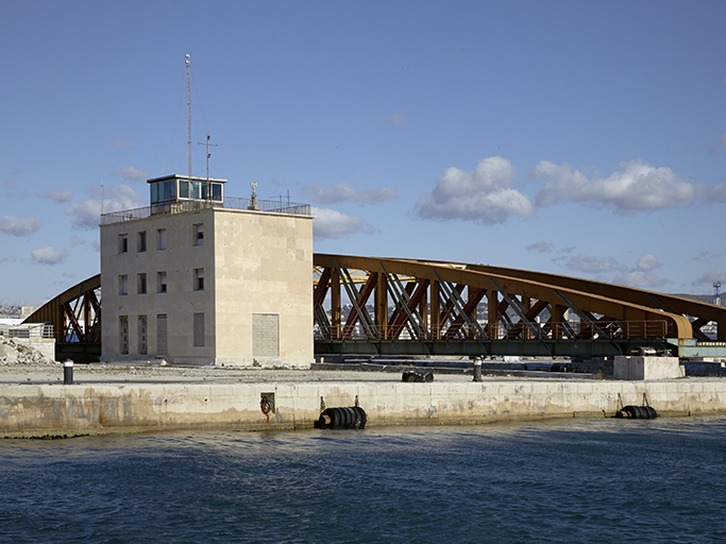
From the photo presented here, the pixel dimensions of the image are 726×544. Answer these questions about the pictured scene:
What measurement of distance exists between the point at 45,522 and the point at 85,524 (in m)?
0.89

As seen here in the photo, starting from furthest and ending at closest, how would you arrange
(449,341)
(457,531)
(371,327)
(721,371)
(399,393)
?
(371,327) → (449,341) → (721,371) → (399,393) → (457,531)

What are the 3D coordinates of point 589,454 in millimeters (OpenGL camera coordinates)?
(7139, -5749, -27519)

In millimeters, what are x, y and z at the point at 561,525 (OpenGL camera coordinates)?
(4493, -5732, -19742)

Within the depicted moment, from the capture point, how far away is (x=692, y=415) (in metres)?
36.1

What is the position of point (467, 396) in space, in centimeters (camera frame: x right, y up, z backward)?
(395, -474, -3318)

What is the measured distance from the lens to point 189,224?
53.3m

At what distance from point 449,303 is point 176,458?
3226cm

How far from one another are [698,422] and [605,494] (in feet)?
45.9

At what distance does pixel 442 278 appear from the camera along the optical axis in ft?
178

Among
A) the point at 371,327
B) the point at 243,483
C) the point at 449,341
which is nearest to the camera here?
the point at 243,483

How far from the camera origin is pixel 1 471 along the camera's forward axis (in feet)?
76.6

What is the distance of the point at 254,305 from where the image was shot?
52.4 metres

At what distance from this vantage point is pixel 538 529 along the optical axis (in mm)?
19410

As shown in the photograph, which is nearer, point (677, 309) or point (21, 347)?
point (677, 309)

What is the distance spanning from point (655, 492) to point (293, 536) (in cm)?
1001

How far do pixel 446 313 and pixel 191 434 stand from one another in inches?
1134

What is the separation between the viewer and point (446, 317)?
55186 mm

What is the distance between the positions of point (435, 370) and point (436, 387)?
13898 mm

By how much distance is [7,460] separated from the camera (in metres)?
24.6

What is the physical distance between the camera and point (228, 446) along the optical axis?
27.4 m

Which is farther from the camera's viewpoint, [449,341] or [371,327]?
[371,327]

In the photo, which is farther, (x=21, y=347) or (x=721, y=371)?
(x=21, y=347)
